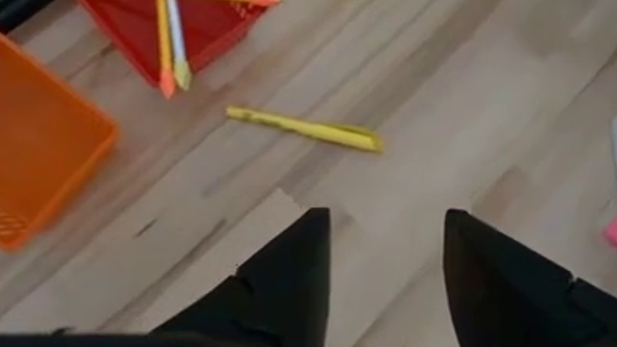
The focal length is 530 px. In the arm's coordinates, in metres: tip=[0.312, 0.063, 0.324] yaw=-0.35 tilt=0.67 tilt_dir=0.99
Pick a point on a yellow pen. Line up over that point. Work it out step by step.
Yellow pen: at (353, 137)
Spot straight below the gripper: (287, 292)
Error right in the picture ≈ 0.051 m
Error up in the picture ≈ 0.128 m
Picture right, in the arm's axes = (cos(yaw), sin(yaw)) = (cos(-0.35), sin(-0.35)) = (0.939, -0.343)
Picture up, in the arm's axes = (-sin(yaw), cos(yaw)) = (0.343, 0.939)
Move = error right × picture right + error up × picture up = 0.051 × (0.939, -0.343) + 0.128 × (0.343, 0.939) = (0.092, 0.103) m
New position = tip + move = (0.312, 0.063) + (0.092, 0.103) = (0.404, 0.166) m
Distance to move = √(0.092² + 0.103²) = 0.138 m
Lined up to begin with (within 0.02 m)? 0.138 ≥ 0.02, so no
